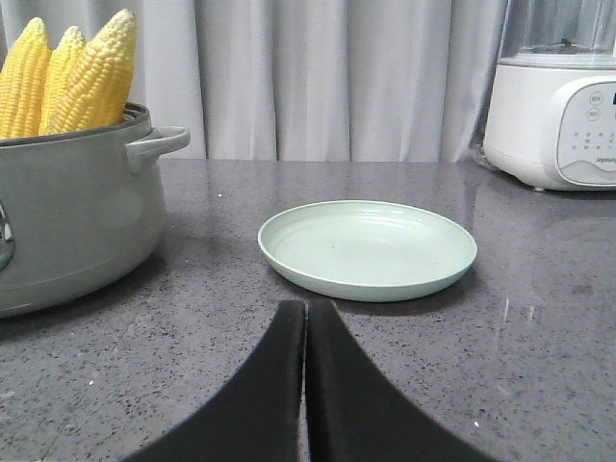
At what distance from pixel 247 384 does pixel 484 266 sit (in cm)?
41.5

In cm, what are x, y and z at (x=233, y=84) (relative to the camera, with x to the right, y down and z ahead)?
(-12.7, -22.4, 81.3)

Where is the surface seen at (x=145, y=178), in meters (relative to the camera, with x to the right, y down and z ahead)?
(-0.135, -0.031, 0.398)

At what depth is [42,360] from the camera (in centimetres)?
31.8

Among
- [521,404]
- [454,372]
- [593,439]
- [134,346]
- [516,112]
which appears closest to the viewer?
[593,439]

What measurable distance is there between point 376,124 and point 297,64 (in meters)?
0.168

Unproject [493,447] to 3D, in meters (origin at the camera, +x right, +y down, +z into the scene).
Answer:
(0.097, 0.122, 0.254)

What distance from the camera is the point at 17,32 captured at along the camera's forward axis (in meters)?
0.766

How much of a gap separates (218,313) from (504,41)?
2.112 feet

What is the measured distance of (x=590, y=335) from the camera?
349 millimetres

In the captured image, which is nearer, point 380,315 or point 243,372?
point 243,372

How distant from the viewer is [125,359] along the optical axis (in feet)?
1.047

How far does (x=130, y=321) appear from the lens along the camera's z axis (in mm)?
360

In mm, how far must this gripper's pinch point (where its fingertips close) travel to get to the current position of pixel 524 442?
201

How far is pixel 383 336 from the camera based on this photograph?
0.345m

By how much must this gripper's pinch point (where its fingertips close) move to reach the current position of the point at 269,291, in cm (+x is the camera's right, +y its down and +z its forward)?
(-3.3, 3.4, 28.4)

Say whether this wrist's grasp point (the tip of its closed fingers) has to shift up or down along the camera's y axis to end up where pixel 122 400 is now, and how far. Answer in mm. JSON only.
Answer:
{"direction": "down", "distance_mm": 79}

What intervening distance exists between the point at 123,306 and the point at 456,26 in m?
0.665

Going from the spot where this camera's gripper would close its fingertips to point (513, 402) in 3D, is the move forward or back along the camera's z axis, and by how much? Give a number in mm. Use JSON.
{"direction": "forward", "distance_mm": 165}

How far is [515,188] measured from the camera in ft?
2.265

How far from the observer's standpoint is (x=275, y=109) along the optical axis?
2.703 feet

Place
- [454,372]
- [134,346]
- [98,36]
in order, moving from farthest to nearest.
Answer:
1. [98,36]
2. [134,346]
3. [454,372]

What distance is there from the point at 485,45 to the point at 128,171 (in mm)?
620

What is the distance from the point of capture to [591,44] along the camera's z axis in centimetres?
67.2

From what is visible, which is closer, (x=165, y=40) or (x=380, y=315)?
(x=380, y=315)

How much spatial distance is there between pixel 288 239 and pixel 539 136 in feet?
1.241

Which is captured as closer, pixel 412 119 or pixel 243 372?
pixel 243 372
